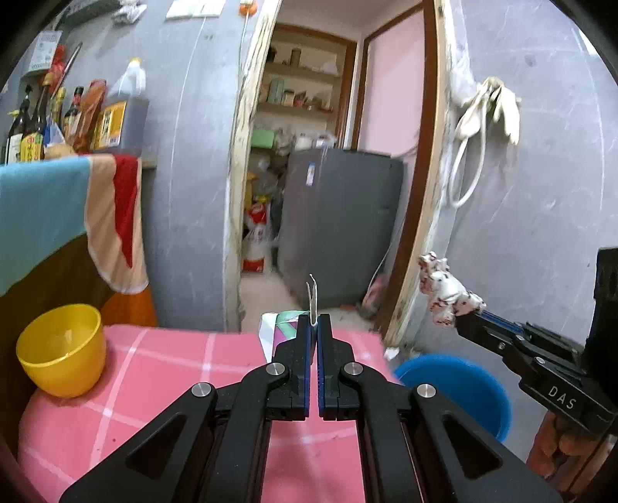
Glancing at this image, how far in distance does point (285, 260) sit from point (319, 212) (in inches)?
18.90

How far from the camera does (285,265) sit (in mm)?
1447

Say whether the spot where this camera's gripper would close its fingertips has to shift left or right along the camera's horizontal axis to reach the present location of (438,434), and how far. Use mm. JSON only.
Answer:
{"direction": "right", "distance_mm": 34}

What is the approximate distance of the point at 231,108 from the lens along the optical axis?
495mm

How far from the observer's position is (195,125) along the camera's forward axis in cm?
48.1

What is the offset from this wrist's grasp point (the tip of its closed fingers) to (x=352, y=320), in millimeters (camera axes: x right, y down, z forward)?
(230, 288, 1109)

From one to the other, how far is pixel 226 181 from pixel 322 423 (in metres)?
0.573

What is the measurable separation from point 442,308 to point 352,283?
1.166 metres

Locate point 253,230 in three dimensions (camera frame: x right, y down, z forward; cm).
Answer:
(-37.0, -19.8, 152.1)

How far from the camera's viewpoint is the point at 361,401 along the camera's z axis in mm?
64

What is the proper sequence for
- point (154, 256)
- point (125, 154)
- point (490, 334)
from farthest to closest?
1. point (154, 256)
2. point (125, 154)
3. point (490, 334)

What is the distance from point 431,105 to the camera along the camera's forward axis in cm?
71.4

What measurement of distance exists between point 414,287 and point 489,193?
498 millimetres

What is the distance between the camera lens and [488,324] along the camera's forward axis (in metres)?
0.118

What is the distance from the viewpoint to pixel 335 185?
103.8 centimetres

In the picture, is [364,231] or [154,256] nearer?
[154,256]

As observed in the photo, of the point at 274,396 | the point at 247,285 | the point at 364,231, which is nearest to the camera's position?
the point at 274,396

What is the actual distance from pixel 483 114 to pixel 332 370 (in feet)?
2.980

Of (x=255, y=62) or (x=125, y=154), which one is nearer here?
(x=125, y=154)

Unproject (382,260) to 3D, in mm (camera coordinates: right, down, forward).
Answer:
(404, -2, 1292)

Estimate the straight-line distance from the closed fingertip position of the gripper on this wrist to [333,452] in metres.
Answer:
0.155

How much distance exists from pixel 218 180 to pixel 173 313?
429 mm

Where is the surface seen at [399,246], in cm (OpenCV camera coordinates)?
(38.7, -6.2, 97.6)

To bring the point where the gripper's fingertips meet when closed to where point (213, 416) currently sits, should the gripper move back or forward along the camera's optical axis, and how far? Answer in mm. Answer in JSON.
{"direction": "back", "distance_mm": 72}

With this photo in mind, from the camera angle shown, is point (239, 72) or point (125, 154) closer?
point (125, 154)

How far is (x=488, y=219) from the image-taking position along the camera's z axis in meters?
0.673

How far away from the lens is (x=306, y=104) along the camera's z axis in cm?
163.6
